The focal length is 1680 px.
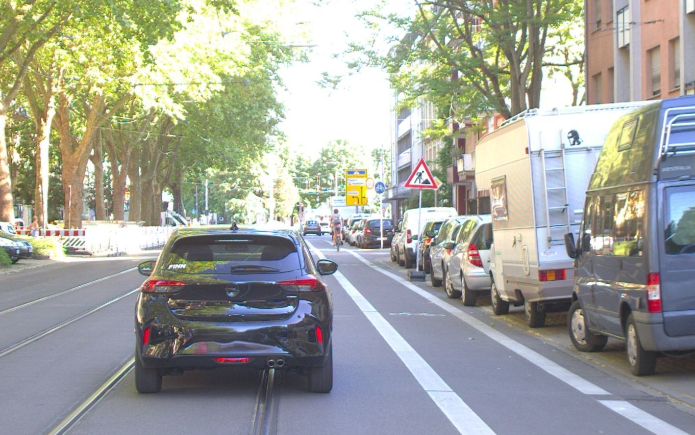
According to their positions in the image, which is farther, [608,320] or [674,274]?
[608,320]

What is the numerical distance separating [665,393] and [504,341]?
18.7 feet

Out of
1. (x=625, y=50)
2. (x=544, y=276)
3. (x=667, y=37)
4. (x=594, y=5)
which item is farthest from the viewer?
(x=594, y=5)

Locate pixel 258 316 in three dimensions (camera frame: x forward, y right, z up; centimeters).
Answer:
(1353, -72, -79)

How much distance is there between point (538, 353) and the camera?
1951 centimetres

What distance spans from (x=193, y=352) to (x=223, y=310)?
16.2 inches

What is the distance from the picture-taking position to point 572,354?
19.6 m

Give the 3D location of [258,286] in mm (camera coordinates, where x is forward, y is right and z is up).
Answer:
(13318, -709, -547)

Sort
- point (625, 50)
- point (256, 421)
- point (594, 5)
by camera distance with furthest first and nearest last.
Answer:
point (594, 5) → point (625, 50) → point (256, 421)

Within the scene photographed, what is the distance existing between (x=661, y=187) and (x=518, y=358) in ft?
10.6

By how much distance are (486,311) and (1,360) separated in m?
11.0

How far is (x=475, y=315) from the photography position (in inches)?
1032

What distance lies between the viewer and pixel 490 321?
25.2 meters

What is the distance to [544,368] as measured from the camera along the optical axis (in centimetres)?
1750

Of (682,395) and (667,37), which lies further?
(667,37)

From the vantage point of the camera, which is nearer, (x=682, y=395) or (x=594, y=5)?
(x=682, y=395)

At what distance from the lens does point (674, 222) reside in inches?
630

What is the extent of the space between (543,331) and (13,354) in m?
7.76

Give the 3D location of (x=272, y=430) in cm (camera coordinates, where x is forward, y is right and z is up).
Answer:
(1220, -54, -154)

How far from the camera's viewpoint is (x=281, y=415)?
12788mm

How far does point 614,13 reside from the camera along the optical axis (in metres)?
57.5

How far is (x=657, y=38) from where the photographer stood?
49528 mm

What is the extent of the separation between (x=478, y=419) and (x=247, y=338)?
77.2 inches
